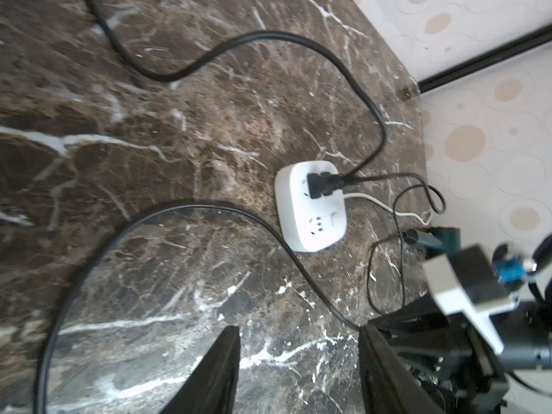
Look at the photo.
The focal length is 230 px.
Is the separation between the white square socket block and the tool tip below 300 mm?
Yep.
